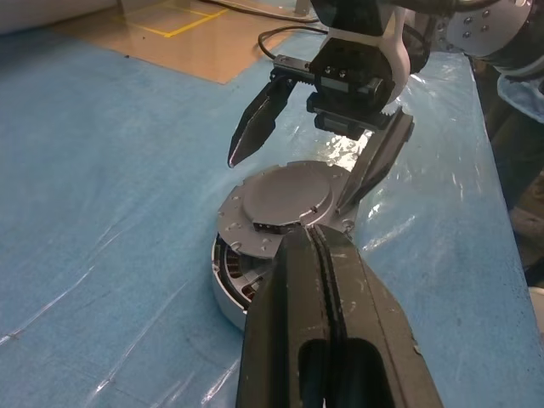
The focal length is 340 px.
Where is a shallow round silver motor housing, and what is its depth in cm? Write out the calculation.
Pixel: (278, 199)
Opposite edges: (213, 282), (339, 167)
Apparent size = sqrt((339 - 213)^2 + (282 - 167)^2) = 171 px
Physical size: about 10.5 cm
Distance from the camera = focal length * physical size / apparent size = 340 * 10.5 / 171 = 20.9 cm
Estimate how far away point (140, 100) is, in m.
0.382
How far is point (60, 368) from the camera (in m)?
0.174
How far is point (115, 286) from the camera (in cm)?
21.0
